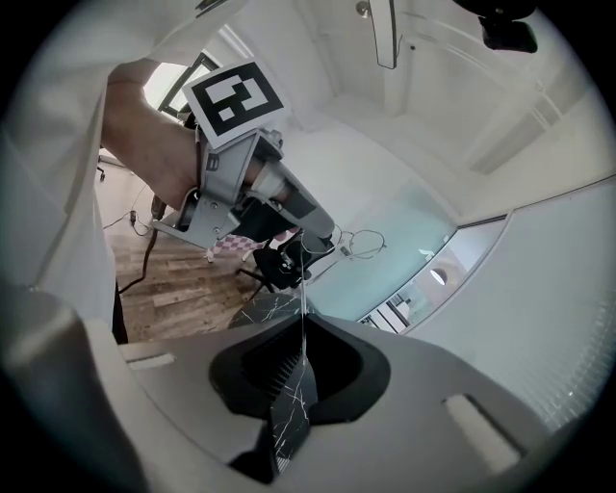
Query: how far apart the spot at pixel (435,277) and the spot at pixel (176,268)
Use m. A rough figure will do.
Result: 3.2 m
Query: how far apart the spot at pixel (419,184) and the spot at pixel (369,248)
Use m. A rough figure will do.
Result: 1.2 m
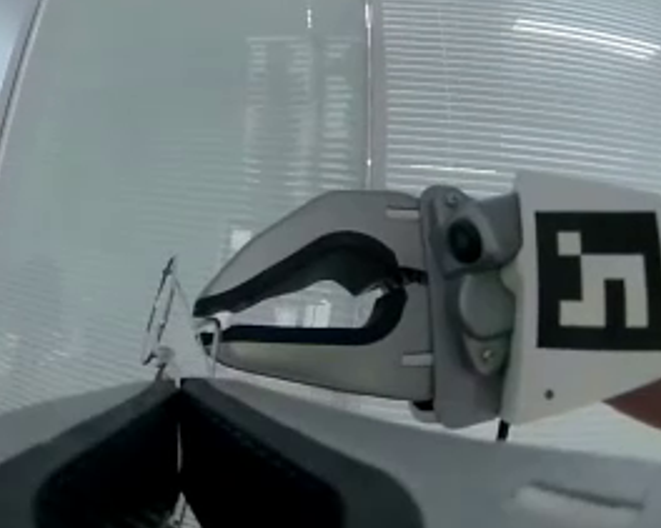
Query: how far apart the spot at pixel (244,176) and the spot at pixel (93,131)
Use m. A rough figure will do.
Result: 0.5 m
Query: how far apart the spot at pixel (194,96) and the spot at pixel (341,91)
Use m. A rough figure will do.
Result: 0.4 m
